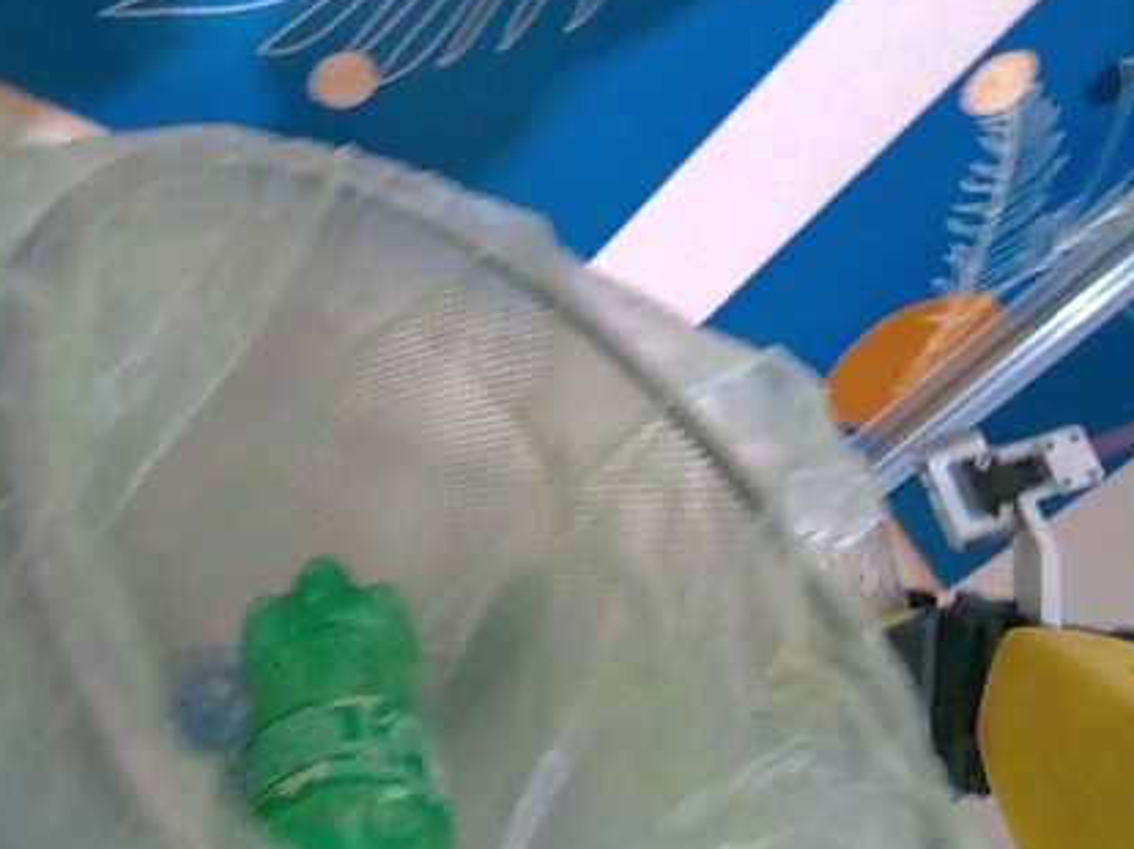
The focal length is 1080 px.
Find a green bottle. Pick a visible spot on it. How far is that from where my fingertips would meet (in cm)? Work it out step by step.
Where the fingertips would meet: pixel (441, 689), depth ≈ 9.4 cm
Green bottle: pixel (341, 768), depth ≈ 30.2 cm
Ahead = object depth - fingertip depth = 30.2 - 9.4 = 20.8 cm
Right of the fingertips ≈ -2.5 cm
Down from the fingertips ≈ 10.0 cm
Total distance = √(ahead² + right² + down²) = √(20.8² + (-2.5)² + 10.0²) = 23.2 cm
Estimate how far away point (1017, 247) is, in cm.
83.1
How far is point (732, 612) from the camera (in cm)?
30.8
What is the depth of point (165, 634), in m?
0.379
